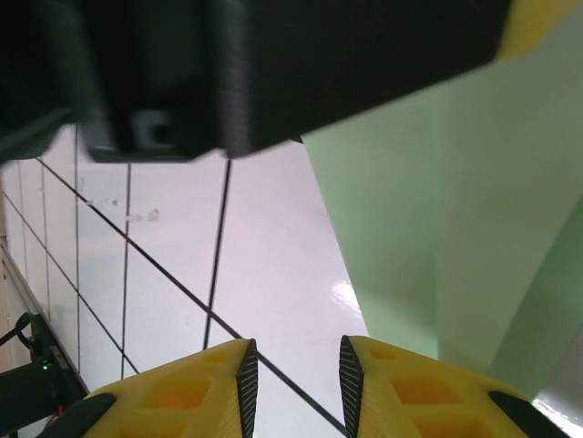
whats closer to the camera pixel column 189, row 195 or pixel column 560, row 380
Pixel column 560, row 380

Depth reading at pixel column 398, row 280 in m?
0.114 m

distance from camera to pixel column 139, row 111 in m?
0.050 m

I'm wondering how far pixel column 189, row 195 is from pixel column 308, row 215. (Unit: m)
0.081 m

